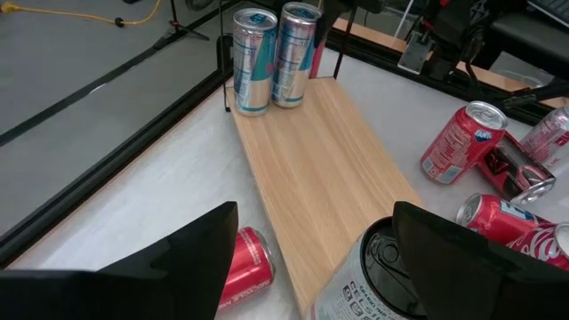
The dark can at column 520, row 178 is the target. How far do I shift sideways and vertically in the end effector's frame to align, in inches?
12.8 in right, 4.1 in down

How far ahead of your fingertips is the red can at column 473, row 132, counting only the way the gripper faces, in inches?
~10.4 in

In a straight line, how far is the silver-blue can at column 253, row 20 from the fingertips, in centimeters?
~29.6 cm

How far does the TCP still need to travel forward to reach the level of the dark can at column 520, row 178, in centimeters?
~28.3 cm

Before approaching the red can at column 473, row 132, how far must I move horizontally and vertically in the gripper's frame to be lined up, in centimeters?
23.0 cm right, 3.3 cm down

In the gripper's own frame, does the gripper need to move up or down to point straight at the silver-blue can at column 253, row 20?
up

